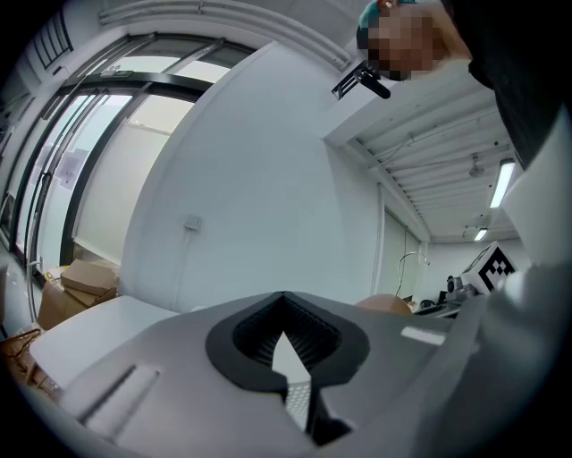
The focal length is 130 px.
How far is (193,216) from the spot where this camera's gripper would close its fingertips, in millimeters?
786

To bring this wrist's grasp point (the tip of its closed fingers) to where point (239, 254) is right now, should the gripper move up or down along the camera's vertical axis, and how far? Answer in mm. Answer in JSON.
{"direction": "down", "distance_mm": 116}

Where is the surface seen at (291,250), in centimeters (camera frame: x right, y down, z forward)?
(5.2, 17.3, 97.4)

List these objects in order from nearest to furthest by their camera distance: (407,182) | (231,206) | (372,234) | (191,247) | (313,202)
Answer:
(191,247)
(231,206)
(313,202)
(372,234)
(407,182)

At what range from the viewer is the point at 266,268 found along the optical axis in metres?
0.874

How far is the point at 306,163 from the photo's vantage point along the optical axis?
112.2 centimetres

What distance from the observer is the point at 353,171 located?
1.493 meters

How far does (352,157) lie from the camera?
1528mm

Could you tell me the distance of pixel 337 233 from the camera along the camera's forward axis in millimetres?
1224

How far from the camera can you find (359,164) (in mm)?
1595

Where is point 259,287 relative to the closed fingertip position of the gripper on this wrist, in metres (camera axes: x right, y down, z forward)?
(-0.173, 0.345, 0.727)

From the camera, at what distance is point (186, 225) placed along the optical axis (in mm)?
660

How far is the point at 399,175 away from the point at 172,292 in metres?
3.171

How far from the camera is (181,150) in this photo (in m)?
0.678

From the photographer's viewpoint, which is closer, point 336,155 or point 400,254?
point 336,155

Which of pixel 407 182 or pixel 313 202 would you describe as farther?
pixel 407 182

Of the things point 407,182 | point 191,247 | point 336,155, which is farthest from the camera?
point 407,182

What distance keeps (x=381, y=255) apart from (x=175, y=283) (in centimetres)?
219.3

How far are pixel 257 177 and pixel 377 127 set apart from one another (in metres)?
1.613

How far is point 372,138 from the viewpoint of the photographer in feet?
4.593

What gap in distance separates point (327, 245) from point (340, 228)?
0.252m

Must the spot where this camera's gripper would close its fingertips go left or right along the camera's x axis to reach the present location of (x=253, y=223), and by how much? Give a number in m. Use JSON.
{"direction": "left", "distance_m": 0.212}

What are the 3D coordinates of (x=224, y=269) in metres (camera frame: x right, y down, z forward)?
(-0.362, 0.256, 0.755)

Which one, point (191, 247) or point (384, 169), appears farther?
point (384, 169)

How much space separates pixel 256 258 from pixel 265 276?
0.479 ft

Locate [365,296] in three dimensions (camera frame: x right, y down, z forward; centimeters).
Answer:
(98.8, 85.2, 140.7)

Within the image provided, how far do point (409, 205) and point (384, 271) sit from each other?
1.628m
